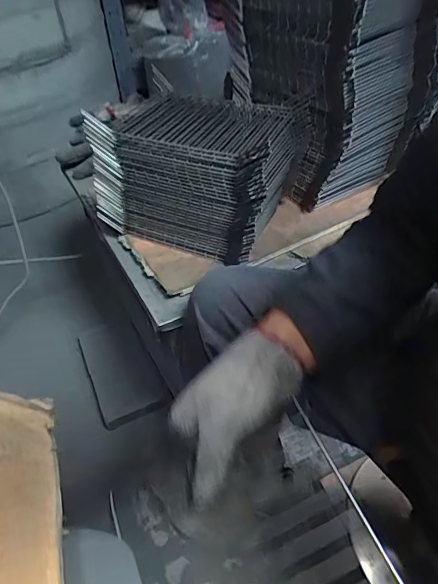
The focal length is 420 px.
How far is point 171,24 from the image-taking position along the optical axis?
2033mm

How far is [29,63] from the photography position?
1.40 metres

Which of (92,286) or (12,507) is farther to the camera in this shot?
(92,286)

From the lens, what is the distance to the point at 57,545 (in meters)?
0.21

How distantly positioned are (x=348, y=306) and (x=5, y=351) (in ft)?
3.31

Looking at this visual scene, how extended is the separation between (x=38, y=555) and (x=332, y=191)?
0.73 m

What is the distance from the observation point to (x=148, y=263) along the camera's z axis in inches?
27.77

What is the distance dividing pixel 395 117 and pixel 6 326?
3.445 feet

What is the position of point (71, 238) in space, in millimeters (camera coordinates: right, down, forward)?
(-553, -200, 1566)

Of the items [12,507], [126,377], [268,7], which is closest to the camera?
[12,507]

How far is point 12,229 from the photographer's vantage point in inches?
59.31

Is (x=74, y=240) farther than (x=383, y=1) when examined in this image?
Yes

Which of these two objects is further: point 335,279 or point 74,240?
point 74,240

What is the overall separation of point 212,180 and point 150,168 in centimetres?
10.4

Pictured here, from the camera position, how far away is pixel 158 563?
0.81 m

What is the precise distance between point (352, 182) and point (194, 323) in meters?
0.45

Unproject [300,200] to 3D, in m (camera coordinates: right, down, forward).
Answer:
(0.161, -0.180, 0.822)

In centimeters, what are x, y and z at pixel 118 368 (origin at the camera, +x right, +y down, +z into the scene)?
(-25.5, 19.5, 105.6)

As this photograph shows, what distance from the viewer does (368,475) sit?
34.48 inches

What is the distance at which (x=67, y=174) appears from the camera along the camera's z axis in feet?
3.10

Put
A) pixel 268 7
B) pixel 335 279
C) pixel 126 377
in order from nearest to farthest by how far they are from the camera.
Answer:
pixel 335 279, pixel 268 7, pixel 126 377

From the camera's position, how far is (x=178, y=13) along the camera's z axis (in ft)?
6.73

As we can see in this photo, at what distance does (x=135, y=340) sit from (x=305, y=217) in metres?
0.55
